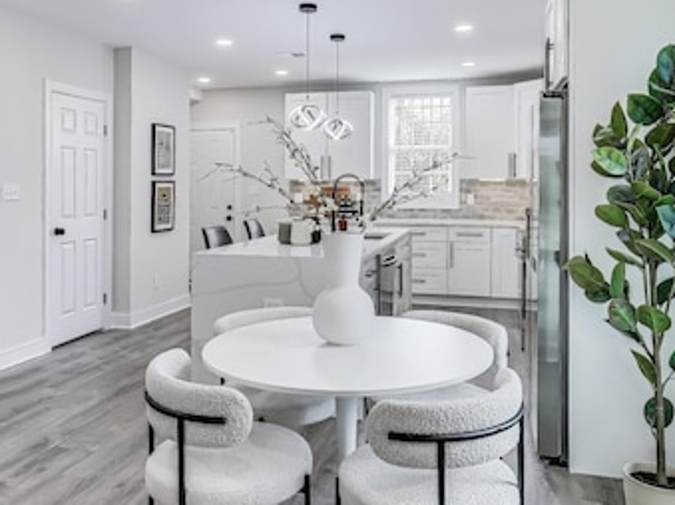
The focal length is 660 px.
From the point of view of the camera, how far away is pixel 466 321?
2716 mm

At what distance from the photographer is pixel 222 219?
8.36 meters

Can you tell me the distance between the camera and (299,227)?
4523 mm

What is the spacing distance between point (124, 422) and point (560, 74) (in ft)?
9.66

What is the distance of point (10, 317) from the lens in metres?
4.87

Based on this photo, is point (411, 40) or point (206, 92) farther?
point (206, 92)

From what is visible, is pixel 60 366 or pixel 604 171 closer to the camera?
pixel 604 171

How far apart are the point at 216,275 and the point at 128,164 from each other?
97.4 inches

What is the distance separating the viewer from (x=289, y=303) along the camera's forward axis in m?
3.94

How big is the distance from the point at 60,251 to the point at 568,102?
418 centimetres

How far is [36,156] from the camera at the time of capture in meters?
5.03

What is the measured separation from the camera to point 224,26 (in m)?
5.10

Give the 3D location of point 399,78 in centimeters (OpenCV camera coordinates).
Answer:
(70, -198, 743)

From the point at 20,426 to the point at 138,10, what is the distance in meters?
2.88

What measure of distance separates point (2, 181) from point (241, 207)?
3718 mm

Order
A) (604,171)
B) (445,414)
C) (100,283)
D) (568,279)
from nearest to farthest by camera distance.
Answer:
(445,414) < (604,171) < (568,279) < (100,283)

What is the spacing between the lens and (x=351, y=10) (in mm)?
4642

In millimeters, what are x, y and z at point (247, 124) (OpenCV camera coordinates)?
(-1108, -1598, 8192)

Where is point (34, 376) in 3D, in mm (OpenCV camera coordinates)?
(-2081, 856, 4595)

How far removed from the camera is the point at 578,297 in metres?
2.90

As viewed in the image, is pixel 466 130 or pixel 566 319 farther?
pixel 466 130

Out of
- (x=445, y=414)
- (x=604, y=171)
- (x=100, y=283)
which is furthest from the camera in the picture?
(x=100, y=283)

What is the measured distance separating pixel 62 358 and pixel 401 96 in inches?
183
